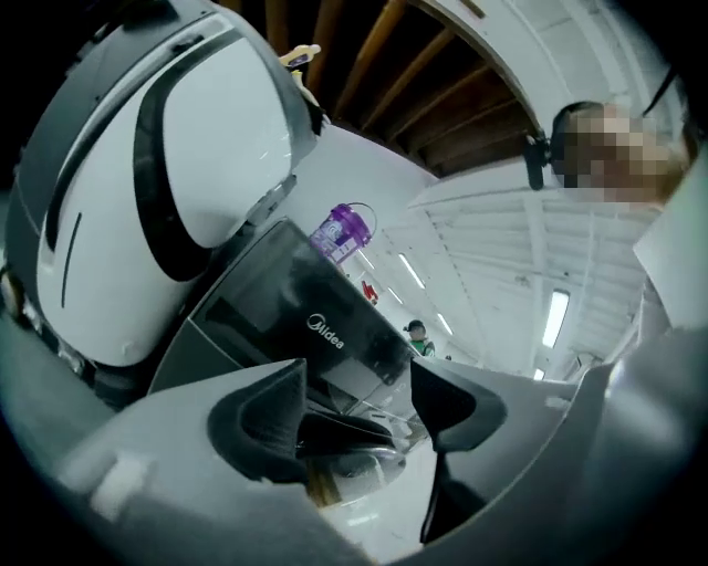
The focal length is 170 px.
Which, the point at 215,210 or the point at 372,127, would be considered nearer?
the point at 215,210

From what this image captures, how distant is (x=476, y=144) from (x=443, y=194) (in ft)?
2.46

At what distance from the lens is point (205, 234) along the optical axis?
0.27m

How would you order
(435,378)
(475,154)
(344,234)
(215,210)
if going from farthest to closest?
(475,154), (344,234), (215,210), (435,378)

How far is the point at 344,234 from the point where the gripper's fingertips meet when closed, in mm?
423

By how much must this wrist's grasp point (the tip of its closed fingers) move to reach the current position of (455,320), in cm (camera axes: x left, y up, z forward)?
(-305.5, -120.7, 455.7)

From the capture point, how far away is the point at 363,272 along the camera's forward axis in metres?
7.26

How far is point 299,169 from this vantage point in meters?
1.29

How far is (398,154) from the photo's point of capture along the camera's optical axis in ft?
4.89

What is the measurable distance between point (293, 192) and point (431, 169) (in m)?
1.55

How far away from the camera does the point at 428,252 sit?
11.129ft

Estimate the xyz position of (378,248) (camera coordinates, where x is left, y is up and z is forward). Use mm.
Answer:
(-709, 984, 5152)

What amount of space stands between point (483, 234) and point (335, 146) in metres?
2.14

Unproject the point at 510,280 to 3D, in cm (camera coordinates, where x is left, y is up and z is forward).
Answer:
(-235.3, -1.2, 202.0)

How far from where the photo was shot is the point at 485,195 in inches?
50.65

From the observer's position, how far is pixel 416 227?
3055 mm

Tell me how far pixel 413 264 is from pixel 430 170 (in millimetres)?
3013

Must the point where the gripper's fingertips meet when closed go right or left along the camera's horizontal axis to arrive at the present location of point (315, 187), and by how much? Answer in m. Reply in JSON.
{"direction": "left", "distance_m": 0.378}

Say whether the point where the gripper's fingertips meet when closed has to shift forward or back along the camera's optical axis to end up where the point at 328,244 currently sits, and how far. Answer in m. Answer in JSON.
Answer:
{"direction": "forward", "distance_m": 0.374}

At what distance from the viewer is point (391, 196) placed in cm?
168.0

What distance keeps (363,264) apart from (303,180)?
5.84 metres

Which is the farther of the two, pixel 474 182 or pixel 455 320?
pixel 455 320

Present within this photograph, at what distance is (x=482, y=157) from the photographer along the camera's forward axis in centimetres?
114.5

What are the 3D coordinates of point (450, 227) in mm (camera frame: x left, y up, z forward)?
(-1495, 830, 2381)

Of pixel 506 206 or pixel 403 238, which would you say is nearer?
pixel 506 206

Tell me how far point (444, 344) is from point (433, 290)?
2529mm

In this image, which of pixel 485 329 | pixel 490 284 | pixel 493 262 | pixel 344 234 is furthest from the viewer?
pixel 485 329
